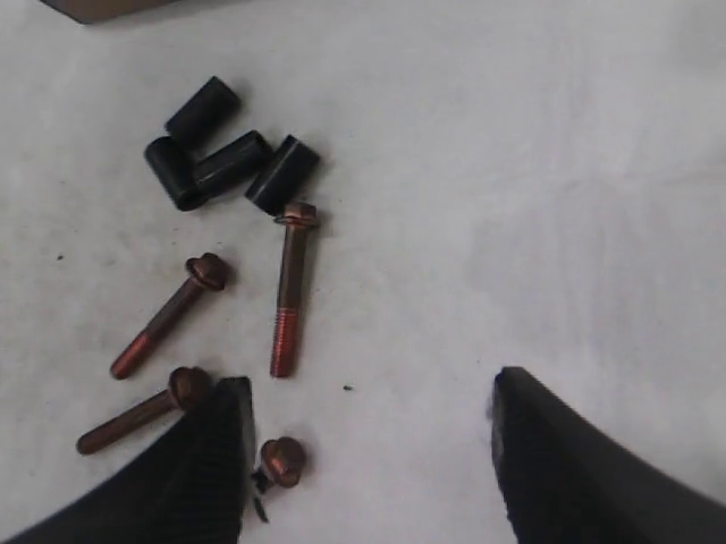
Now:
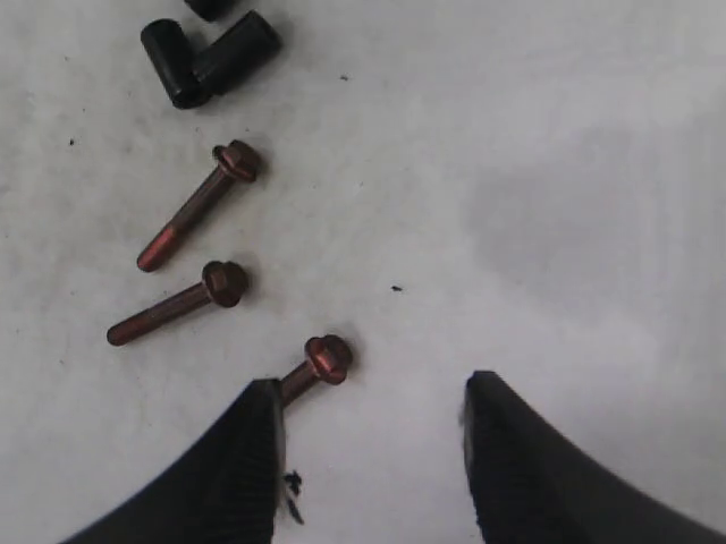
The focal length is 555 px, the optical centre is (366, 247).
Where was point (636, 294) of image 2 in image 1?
hidden
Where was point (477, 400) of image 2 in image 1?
on the gripper
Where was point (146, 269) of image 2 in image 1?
[119, 376]
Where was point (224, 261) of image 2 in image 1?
[190, 367]
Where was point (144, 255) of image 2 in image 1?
[118, 363]
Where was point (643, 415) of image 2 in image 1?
hidden
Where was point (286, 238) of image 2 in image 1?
[251, 343]
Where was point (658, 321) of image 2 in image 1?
hidden
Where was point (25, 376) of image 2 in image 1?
out of view
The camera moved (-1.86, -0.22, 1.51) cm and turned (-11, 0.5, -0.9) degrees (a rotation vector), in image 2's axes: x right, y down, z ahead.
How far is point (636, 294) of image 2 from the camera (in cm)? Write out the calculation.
In image 1: hidden, so can't triangulate
Estimated depth ~ 17.8 cm
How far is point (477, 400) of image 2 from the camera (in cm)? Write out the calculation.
In image 1: it moves with the camera, so can't triangulate
Estimated depth ~ 10.5 cm
